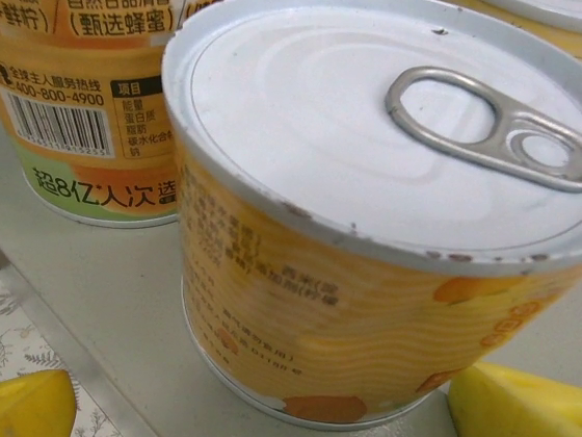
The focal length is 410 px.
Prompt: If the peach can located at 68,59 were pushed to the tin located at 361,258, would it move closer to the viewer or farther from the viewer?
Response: Closer.

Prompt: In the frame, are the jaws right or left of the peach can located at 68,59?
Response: Right.

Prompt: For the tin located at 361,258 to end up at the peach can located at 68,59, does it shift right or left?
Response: Left.

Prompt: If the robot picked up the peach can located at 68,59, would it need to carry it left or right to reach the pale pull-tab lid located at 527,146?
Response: Right.

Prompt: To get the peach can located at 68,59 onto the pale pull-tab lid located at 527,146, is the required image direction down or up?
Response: Down.

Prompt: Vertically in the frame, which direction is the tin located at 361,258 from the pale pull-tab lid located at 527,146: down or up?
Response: Down.

